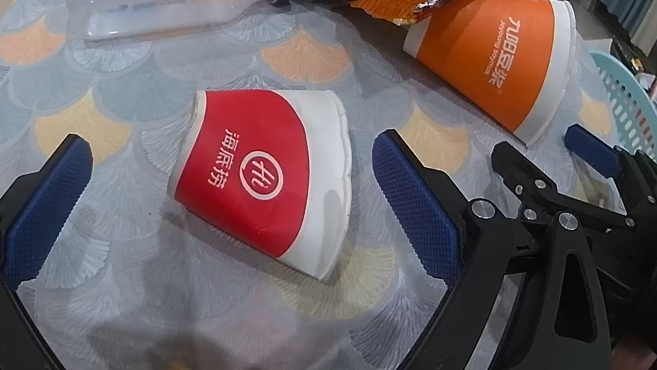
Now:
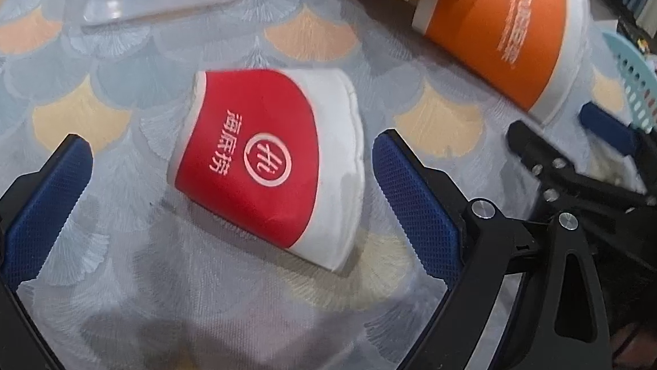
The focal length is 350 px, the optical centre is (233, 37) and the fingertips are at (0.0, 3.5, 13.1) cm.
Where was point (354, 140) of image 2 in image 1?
[343, 159]
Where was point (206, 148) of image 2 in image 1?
[205, 163]
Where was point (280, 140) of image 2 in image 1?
[274, 157]
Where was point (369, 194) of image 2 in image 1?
[356, 209]
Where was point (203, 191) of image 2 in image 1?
[200, 203]
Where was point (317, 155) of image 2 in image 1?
[307, 172]
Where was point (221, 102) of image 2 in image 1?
[219, 120]
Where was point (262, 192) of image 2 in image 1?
[255, 205]
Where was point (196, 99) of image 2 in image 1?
[197, 117]
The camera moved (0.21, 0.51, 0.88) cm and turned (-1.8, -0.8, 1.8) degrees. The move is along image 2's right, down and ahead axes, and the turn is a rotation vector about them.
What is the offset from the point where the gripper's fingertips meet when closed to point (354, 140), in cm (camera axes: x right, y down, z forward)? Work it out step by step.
Match in image 1: (343, 159)
Lens distortion: too large to triangulate
Depth ≈ 13.6 cm
Right of the camera ≈ 5.1 cm
Down from the camera ≈ 4.3 cm
Offset = (right, down, depth) - fingertips = (5.1, 4.3, 13.6) - (0.0, 3.5, 13.1) = (5.1, 0.8, 0.5) cm
Would the fingertips close on that exact spot? no
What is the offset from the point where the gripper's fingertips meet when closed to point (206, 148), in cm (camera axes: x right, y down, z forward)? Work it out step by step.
Match in image 1: (205, 163)
Lens distortion: small
Without the rotation = (205, 163) rotated by (1.8, 0.8, -1.8) degrees = (214, 151)
Shift in x = 214 - 206 = 8 px, too small to triangulate
Depth ≈ 11.4 cm
Right of the camera ≈ -0.9 cm
Down from the camera ≈ 3.8 cm
Offset = (right, down, depth) - fingertips = (-0.9, 3.8, 11.4) - (0.0, 3.5, 13.1) = (-0.9, 0.3, -1.7) cm
Would the fingertips close on that exact spot? yes
